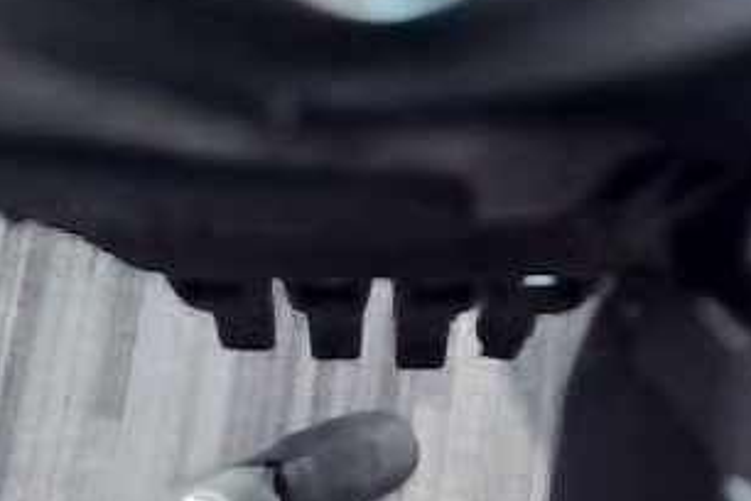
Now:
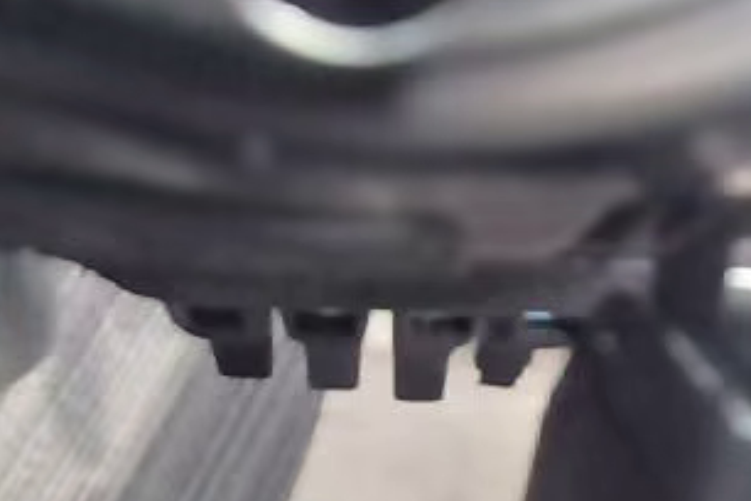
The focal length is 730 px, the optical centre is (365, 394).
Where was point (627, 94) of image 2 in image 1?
moved
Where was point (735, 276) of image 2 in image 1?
moved
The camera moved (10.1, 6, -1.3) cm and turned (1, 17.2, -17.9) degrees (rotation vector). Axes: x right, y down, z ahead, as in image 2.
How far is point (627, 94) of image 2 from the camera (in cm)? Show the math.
In image 1: it moved, so can't triangulate
Depth ≈ 4.8 cm
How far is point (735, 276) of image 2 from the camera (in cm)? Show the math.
In image 1: it moved, so can't triangulate
Depth ≈ 5.3 cm
